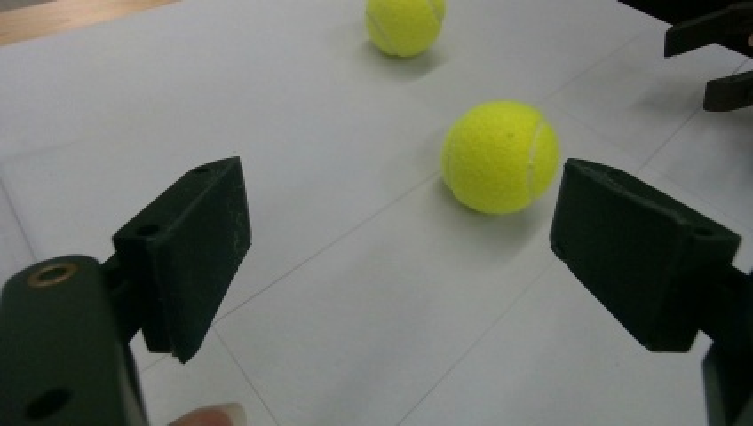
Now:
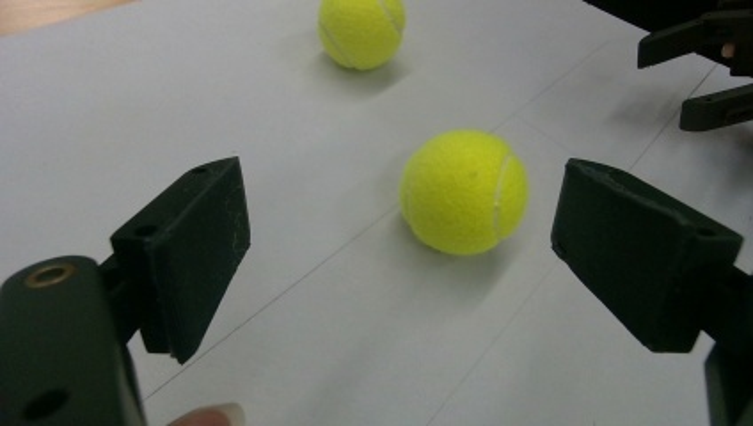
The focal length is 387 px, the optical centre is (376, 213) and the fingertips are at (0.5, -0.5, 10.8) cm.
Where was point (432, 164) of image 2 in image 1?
[473, 127]
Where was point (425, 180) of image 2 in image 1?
[466, 141]
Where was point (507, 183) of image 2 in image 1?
[540, 145]
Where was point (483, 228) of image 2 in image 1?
[518, 184]
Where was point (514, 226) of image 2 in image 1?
[546, 185]
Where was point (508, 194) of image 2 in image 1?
[542, 154]
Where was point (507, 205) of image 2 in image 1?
[540, 164]
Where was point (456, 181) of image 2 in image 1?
[495, 141]
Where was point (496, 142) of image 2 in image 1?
[531, 110]
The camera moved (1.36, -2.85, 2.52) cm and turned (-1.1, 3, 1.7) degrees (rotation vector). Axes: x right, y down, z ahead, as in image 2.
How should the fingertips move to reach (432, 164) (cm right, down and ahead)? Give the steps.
In image 1: (473, 127)
Lens distortion: small
With the camera's turn undone = (473, 127) rotated by (1.1, -3, -1.7) degrees = (449, 118)
Shift in y = 118 - 164 = -46 px
Pixels from centre = 118 - 213 = -95 px
Depth = (focal length * move down - pixels from centre * move ahead) / shift = (387 * (-2.85) - (-95) * 2.52) / (-46) = (-1102.95 - (-239.4)) / (-46) = -863.55 / (-46) = 18.8 cm
Right of the camera = (x - centre x) * depth / focal length = (432 - 376) * 18.8 / 387 = 2.7 cm
Down from the camera = (y - centre y) * depth / focal length = (164 - 213) * 18.8 / 387 = -2.4 cm
Offset = (right, down, depth) - fingertips = (2.7, -2.4, 18.8) - (0.5, -0.5, 10.8) = (2.2, -1.9, 8.0) cm
Would closing now pinch that exact spot? no
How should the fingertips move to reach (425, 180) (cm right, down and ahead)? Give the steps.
In image 1: (466, 141)
Lens distortion: small
With the camera's turn undone = (466, 141) rotated by (1.1, -3, -1.7) degrees = (443, 132)
Shift in y = 132 - 180 = -48 px
Pixels from centre = 132 - 213 = -81 px
Depth = (focal length * move down - pixels from centre * move ahead) / shift = (387 * (-2.85) - (-81) * 2.52) / (-48) = (-1102.95 - (-204.12)) / (-48) = -898.83 / (-48) = 18.7 cm
Right of the camera = (x - centre x) * depth / focal length = (425 - 376) * 18.7 / 387 = 2.4 cm
Down from the camera = (y - centre y) * depth / focal length = (180 - 213) * 18.7 / 387 = -1.6 cm
Offset = (right, down, depth) - fingertips = (2.4, -1.6, 18.7) - (0.5, -0.5, 10.8) = (1.9, -1.1, 7.9) cm
Would closing now pinch that exact spot? no
